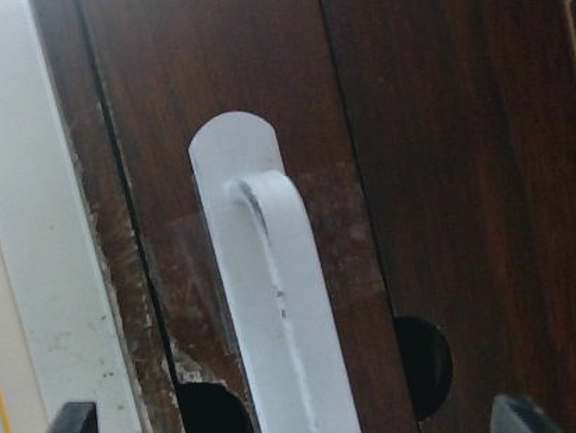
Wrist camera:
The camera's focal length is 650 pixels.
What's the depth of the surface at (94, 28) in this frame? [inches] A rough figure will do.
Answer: 8
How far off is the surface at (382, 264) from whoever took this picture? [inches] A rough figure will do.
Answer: 9
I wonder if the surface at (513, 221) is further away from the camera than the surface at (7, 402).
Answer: Yes.
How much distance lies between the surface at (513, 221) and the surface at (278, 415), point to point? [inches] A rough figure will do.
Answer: 5
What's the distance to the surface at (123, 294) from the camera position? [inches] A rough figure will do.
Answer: 8
